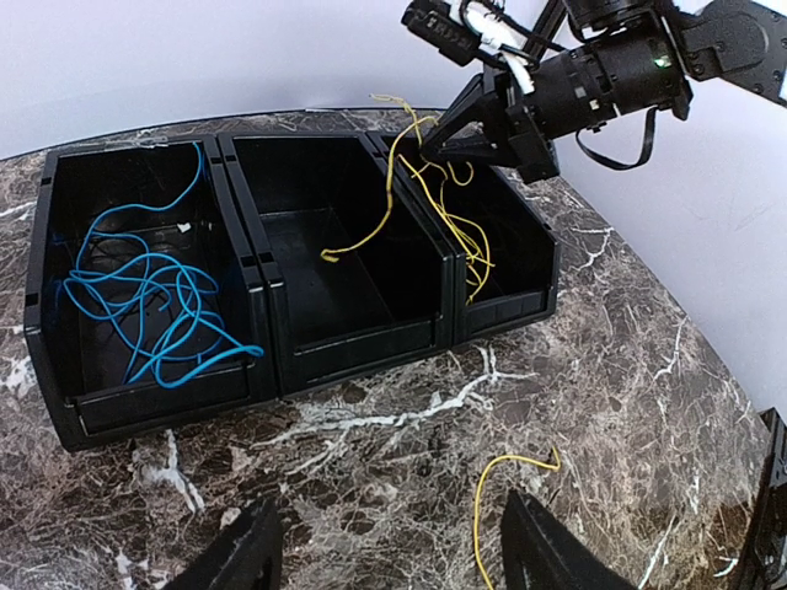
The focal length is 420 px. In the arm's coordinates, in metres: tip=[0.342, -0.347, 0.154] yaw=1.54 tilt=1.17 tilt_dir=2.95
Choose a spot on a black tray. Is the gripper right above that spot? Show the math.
Black tray: at (78, 353)
Spot straight below the gripper: (302, 564)
Error right in the image ≈ -0.152 m
Error up in the image ≈ 0.091 m
Image right, in the arm's axes = (cos(yaw), sin(yaw)) = (cos(1.54), sin(1.54)) = (0.031, 1.000)
Image up, in the arm's axes = (-sin(yaw), cos(yaw)) = (-1.000, 0.031)
Move = error right × image right + error up × image up = -0.152 × (0.031, 1.000) + 0.091 × (-1.000, 0.031) = (-0.096, -0.149) m
New position = tip + move = (0.342, -0.347) + (-0.096, -0.149) = (0.246, -0.496) m
Length of the move = √((-0.096)² + (-0.149)²) = 0.177 m
Lined up (within 0.02 m)? 0.177 ≥ 0.02, so no
